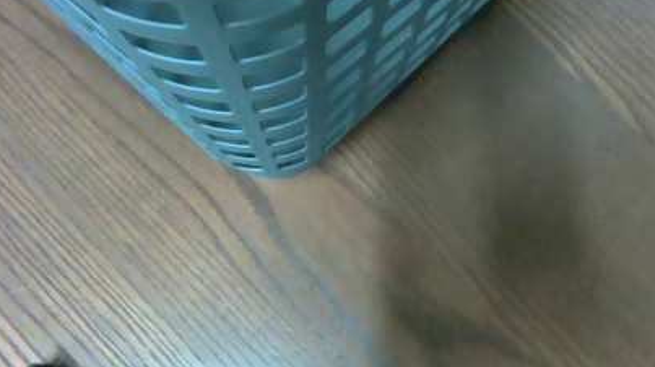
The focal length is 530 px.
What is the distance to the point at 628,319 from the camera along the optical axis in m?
0.32

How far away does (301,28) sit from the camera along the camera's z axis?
0.576 ft

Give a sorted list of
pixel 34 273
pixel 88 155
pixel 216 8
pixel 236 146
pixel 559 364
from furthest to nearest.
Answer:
1. pixel 88 155
2. pixel 34 273
3. pixel 559 364
4. pixel 236 146
5. pixel 216 8

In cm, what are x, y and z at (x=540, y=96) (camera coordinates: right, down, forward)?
(15.7, -6.4, 37.6)

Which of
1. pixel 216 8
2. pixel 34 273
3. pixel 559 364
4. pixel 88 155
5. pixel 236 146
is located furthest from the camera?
pixel 88 155

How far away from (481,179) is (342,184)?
9.6 centimetres

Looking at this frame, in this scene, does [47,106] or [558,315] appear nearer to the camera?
[558,315]

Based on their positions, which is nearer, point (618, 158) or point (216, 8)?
point (216, 8)

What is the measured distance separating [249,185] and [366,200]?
0.08 metres

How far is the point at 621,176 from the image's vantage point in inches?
13.92

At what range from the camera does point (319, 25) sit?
182mm

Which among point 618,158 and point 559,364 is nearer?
point 559,364

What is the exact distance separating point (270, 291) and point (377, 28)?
181 mm

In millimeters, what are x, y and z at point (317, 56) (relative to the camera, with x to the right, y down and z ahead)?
(-3, -47, 200)

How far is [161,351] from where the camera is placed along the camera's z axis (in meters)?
0.32

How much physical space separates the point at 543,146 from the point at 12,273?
0.35m

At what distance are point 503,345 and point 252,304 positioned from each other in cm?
15.9

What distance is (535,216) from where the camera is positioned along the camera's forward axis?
1.133 feet

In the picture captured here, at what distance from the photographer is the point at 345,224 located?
347 mm

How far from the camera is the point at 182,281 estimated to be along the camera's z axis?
13.30 inches

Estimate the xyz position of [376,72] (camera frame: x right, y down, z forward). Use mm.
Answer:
(26, -56, 270)

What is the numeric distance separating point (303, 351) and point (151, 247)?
11.5 centimetres

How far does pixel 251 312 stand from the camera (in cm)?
33.0
